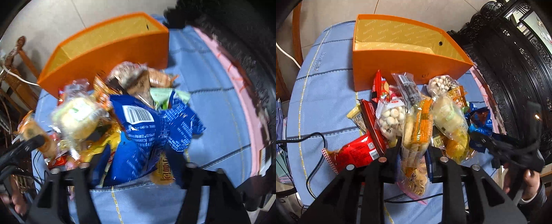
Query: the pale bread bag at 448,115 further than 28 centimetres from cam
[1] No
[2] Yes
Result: [1] No
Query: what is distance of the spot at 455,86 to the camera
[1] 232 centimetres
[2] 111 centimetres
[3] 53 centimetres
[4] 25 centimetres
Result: [4] 25 centimetres
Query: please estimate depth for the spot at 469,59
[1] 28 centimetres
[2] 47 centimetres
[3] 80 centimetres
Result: [1] 28 centimetres
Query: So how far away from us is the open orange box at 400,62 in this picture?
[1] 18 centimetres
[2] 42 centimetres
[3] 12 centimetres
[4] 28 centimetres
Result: [1] 18 centimetres
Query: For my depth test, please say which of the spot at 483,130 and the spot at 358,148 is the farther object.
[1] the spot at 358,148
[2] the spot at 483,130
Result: [2] the spot at 483,130
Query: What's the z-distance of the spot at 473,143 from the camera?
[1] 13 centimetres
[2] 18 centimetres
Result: [2] 18 centimetres
